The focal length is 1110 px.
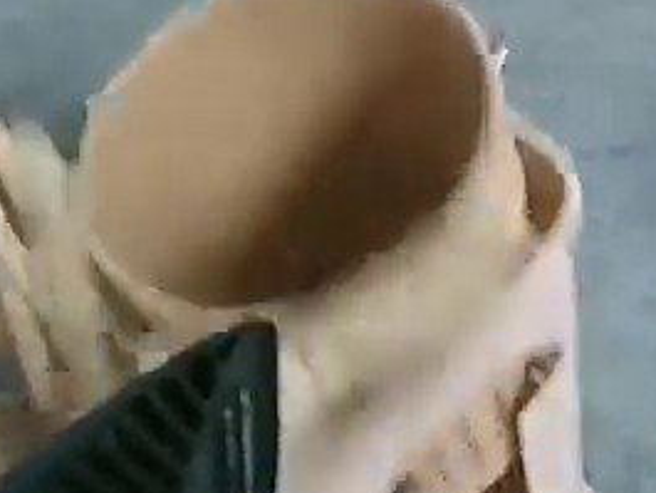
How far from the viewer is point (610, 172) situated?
0.37 m

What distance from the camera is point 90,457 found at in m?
0.10

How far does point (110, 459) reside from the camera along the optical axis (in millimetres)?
101

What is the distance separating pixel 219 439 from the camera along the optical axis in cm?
11.3

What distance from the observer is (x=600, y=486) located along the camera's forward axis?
335mm

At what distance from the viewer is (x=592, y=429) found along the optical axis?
341mm

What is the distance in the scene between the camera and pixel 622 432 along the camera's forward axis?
34.0 cm

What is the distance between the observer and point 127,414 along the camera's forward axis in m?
0.11

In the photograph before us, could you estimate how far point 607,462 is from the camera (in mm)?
337
